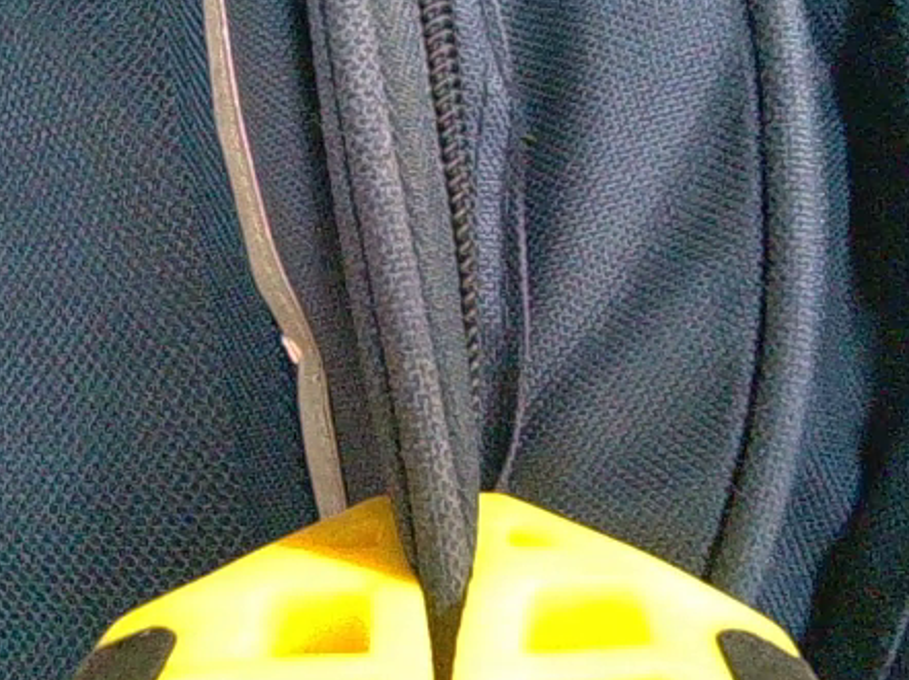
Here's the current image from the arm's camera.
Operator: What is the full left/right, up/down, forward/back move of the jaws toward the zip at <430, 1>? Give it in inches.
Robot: 0.0 inches right / 2.2 inches up / 1.2 inches forward
